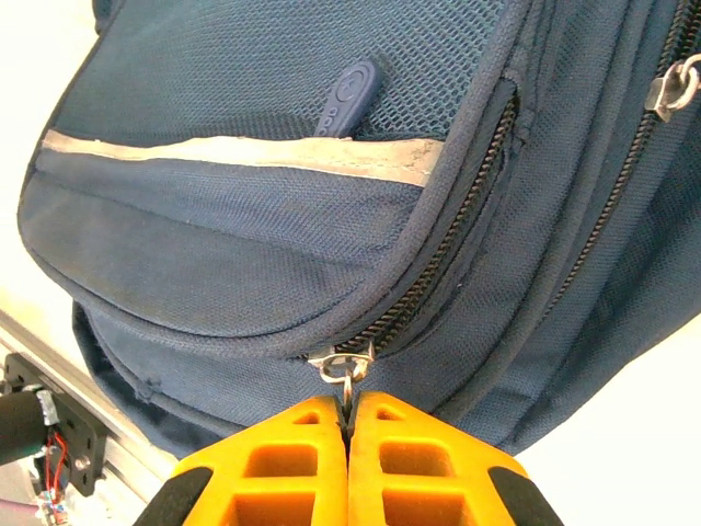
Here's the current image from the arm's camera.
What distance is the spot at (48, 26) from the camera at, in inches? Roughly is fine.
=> Maybe 17 in.
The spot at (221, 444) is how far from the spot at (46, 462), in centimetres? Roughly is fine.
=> Somewhere around 46 cm.
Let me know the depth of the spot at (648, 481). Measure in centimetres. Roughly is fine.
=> The spot at (648, 481) sits about 17 cm away.
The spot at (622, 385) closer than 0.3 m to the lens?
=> yes
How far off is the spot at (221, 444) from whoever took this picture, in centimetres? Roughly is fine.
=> Somewhere near 7 cm.
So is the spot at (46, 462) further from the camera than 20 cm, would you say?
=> yes
